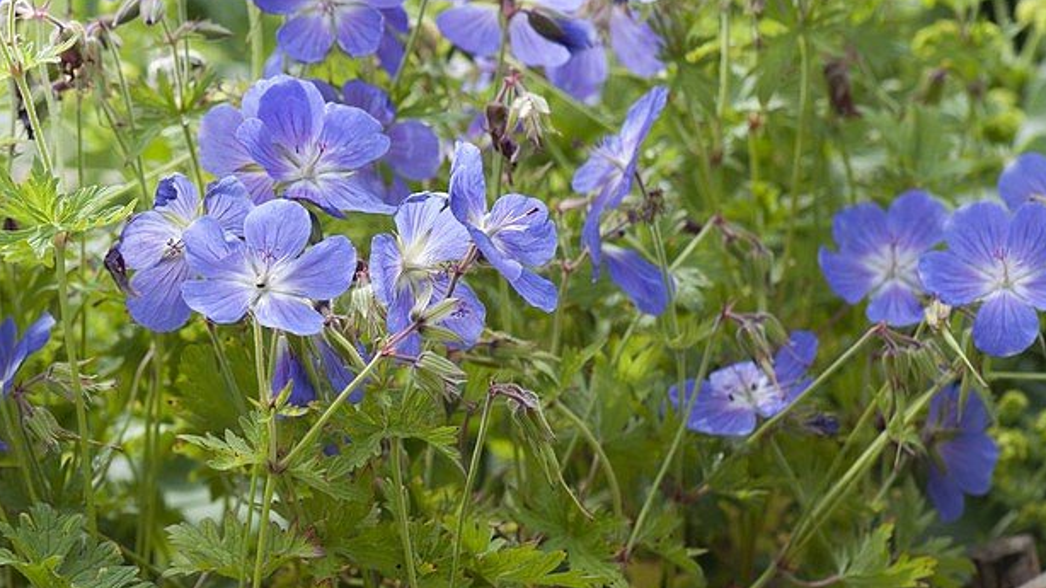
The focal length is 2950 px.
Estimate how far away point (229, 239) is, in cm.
55.2
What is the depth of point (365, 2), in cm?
63.0
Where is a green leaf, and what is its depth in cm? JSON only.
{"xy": [75, 564], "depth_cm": 58.6}
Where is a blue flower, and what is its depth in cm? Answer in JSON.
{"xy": [609, 195], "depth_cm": 63.5}
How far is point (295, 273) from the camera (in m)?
0.552
